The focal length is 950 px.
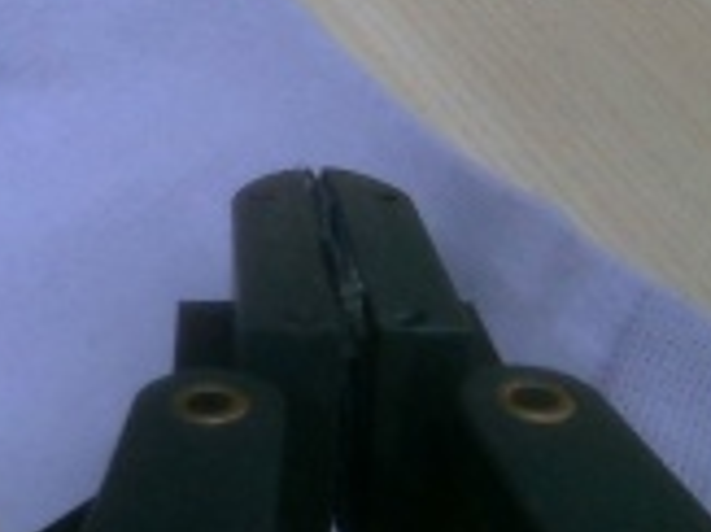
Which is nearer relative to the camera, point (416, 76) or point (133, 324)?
point (133, 324)

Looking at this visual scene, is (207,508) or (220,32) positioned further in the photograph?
(220,32)

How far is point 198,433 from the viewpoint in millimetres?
61

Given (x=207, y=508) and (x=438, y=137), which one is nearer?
(x=207, y=508)

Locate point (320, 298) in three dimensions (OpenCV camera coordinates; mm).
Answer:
(-3, 2, 74)

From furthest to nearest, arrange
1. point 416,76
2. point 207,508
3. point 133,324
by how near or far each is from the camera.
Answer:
point 416,76
point 133,324
point 207,508

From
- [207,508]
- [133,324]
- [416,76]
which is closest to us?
[207,508]

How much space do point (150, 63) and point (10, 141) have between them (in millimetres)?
25

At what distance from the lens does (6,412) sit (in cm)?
12.4

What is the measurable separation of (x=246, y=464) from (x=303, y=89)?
0.319ft

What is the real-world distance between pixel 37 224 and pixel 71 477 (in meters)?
0.04

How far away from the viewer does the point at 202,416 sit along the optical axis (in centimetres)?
6.3

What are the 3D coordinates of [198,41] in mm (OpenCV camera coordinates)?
(-25, -36, 147)

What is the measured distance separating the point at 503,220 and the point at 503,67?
27 millimetres

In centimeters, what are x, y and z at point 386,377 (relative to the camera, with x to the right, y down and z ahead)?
(0.2, 0.8, 6.9)

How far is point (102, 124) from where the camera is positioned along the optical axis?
14.0cm

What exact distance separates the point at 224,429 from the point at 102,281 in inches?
3.01

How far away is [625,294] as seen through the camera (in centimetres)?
14.3

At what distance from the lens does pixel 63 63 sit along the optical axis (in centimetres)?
14.2

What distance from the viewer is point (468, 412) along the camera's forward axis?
0.214 ft

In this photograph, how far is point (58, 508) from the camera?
0.12 meters

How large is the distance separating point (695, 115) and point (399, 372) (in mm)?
104

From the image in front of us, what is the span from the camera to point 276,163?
14.2 cm
